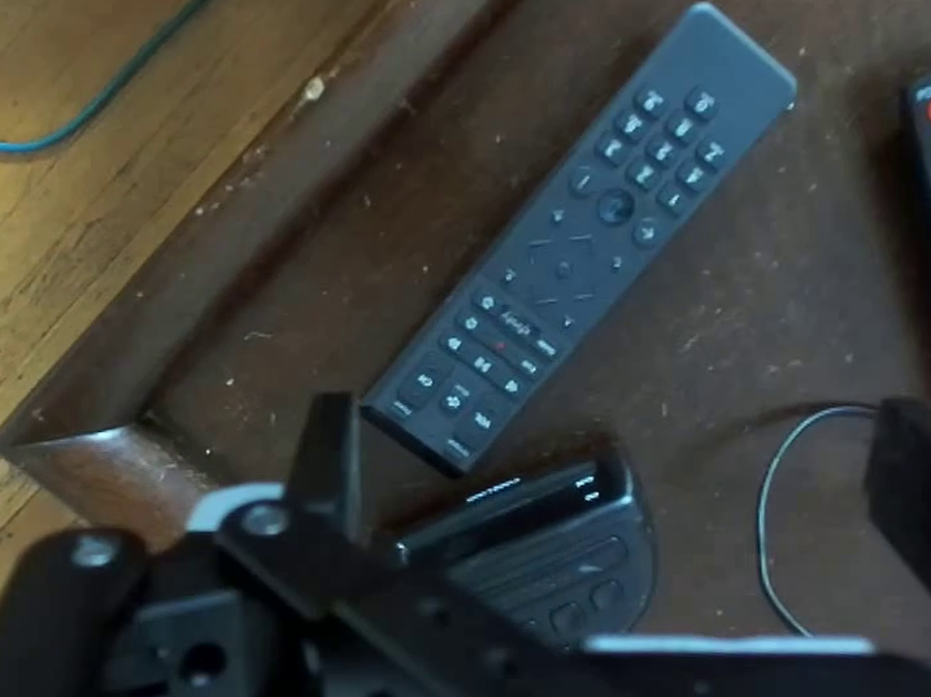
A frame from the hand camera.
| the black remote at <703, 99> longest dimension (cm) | 17 |
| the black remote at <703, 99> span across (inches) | 2 |
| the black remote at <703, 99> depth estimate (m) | 0.30 |
